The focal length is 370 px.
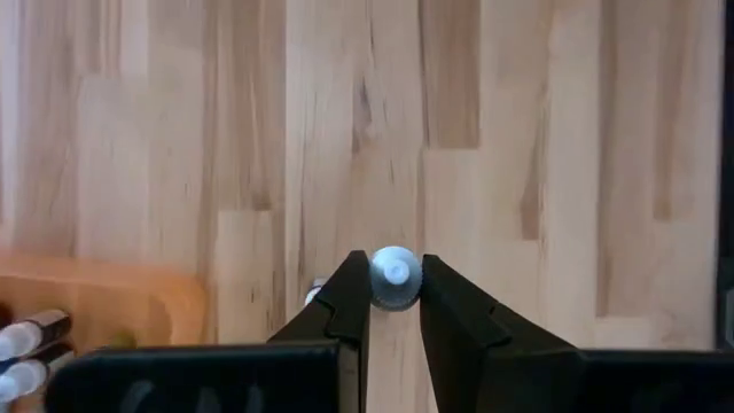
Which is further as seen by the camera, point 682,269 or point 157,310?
point 682,269

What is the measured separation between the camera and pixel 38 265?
23.2 cm

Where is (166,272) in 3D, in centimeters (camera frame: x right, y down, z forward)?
(-13.2, 4.1, 24.0)

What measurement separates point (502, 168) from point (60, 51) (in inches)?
11.71

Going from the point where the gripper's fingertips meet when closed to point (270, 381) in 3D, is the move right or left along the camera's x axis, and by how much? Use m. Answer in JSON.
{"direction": "left", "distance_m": 0.020}

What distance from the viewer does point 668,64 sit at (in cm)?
26.6

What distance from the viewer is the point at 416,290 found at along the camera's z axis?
0.097 metres

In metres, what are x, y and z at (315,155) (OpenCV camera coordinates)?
(-0.036, -0.036, 0.248)

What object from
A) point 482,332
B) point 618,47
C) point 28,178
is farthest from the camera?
point 618,47

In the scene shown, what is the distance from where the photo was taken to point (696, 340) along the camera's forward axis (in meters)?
0.275

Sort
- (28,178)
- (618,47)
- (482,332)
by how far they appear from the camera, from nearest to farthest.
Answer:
(482,332) < (28,178) < (618,47)

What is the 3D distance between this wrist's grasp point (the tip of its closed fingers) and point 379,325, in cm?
15.7

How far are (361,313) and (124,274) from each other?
0.755ft

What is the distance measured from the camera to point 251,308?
247mm

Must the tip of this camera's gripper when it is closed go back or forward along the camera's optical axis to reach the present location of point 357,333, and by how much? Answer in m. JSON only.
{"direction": "back", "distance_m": 0.047}

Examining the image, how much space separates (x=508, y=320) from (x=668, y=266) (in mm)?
282

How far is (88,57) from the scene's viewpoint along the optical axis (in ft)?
0.762

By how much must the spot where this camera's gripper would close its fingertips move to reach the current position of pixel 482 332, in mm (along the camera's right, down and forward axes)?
(9, 2, -45)

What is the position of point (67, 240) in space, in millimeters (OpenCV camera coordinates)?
(-193, 19, 234)

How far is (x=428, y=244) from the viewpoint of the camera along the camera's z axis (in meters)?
0.256

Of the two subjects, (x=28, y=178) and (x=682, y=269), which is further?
(x=682, y=269)

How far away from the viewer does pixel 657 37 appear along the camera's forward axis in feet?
0.867

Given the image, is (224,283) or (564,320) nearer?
(224,283)

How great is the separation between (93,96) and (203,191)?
0.090 meters

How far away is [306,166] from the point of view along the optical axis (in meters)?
0.247

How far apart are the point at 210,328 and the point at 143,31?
0.645 feet

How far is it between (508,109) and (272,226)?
7.12 inches
